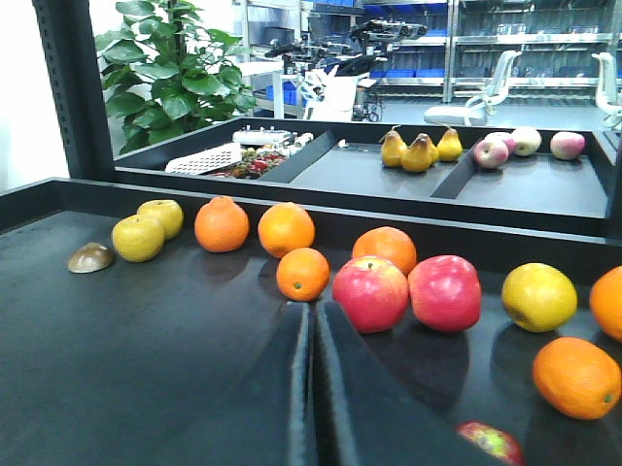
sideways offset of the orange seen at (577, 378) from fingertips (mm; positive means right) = +245
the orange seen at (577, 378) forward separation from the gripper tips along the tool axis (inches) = 10.0
